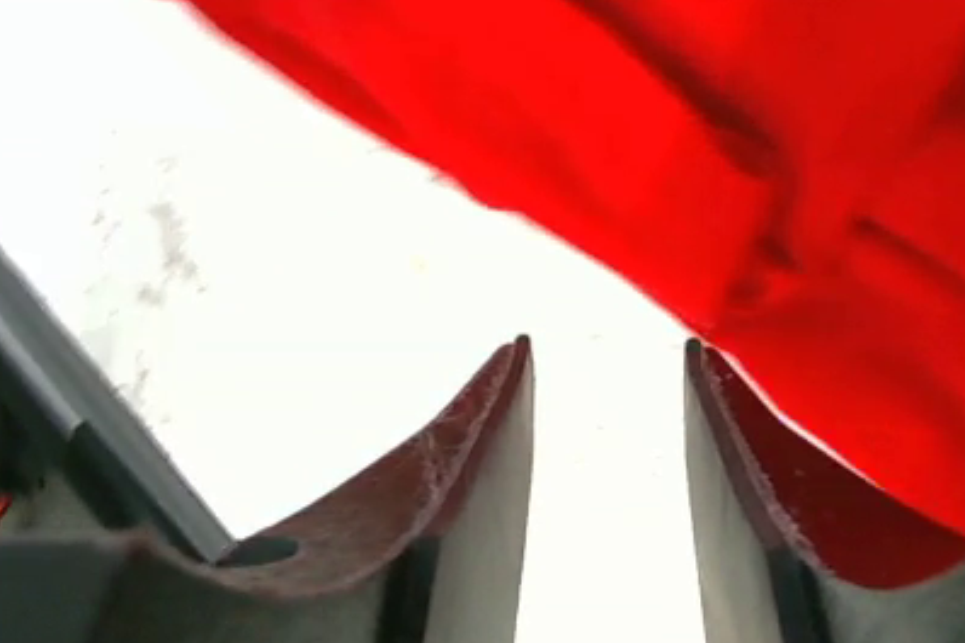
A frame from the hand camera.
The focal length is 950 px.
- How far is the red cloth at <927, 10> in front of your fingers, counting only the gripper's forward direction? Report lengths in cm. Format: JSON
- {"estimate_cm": 6.4}
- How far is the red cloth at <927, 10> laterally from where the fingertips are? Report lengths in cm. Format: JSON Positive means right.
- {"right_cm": 5.9}
